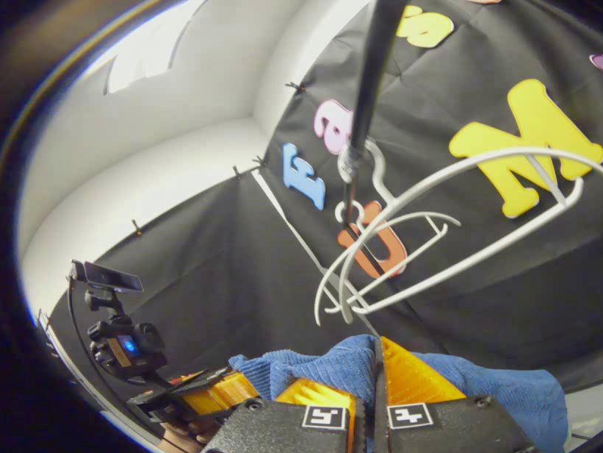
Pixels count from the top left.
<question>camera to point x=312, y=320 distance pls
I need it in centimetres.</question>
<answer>98.8 centimeters</answer>
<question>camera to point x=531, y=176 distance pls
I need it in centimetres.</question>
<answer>34.9 centimeters</answer>
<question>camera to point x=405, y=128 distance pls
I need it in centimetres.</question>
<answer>59.3 centimeters</answer>
